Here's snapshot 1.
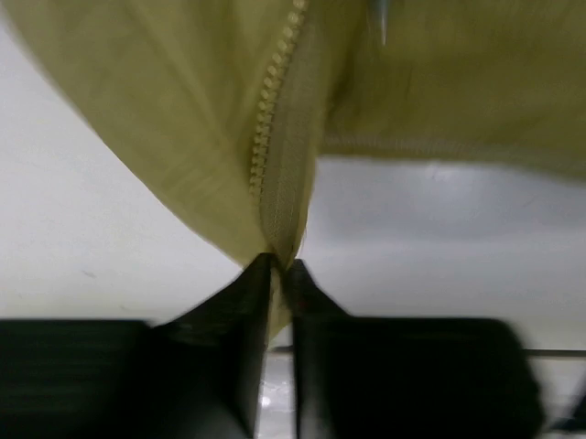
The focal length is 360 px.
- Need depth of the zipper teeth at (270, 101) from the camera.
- 6.6 inches
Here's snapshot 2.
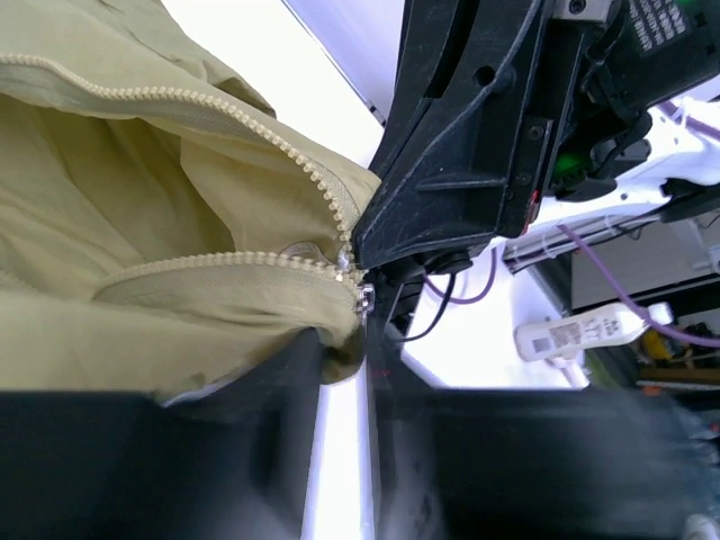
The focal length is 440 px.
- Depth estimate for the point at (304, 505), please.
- 3.7 inches
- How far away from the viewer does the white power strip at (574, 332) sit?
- 27.1 inches
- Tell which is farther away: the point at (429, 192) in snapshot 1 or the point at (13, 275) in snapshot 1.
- The point at (13, 275) in snapshot 1
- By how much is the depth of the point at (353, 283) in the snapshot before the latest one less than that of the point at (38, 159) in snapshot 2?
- 2.3 inches
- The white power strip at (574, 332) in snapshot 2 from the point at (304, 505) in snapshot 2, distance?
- 27.1 inches
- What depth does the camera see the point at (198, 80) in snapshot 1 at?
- 6.8 inches
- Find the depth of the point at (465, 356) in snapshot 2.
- 25.0 inches
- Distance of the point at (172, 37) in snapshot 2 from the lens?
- 15.6 inches
